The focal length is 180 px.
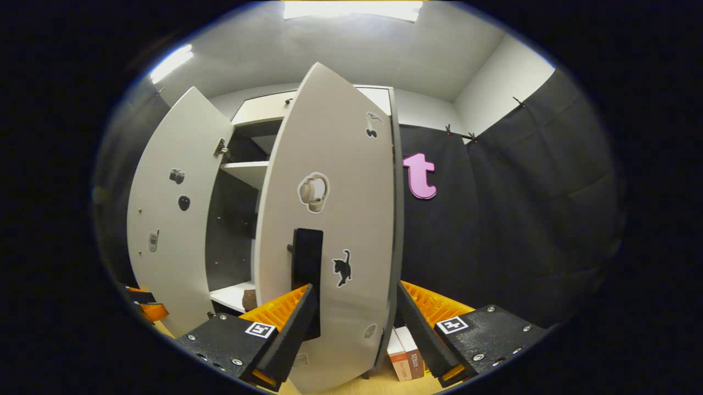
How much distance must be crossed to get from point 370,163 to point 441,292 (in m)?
0.812

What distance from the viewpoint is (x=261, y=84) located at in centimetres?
152.3

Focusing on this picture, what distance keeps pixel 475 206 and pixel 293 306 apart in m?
1.000

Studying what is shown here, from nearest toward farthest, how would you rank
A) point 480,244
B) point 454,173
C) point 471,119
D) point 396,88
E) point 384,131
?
point 384,131
point 480,244
point 454,173
point 471,119
point 396,88

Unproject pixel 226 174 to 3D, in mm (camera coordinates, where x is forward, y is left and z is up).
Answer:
(448, 401, 97)

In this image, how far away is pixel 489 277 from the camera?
598mm

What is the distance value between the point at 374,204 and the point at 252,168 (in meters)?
0.357

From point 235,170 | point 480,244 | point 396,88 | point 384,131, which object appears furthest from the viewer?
point 396,88

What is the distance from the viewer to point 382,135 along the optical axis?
0.353m

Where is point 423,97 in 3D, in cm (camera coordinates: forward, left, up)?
(173.6, -90.9, 150.9)

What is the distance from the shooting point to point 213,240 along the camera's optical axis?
391mm

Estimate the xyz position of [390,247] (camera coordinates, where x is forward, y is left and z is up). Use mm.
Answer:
(314, -71, -98)

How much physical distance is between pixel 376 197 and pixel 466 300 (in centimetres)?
87.9

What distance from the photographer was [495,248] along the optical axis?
2.086 ft

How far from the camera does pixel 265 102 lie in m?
0.448

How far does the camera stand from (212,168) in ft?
1.209

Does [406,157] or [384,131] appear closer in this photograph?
[384,131]

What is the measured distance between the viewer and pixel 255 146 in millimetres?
582

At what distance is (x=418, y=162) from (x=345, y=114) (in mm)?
760

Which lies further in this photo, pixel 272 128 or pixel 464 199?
pixel 464 199

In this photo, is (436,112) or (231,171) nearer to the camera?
(231,171)

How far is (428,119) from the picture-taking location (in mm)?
1611

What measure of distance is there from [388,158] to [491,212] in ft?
2.554
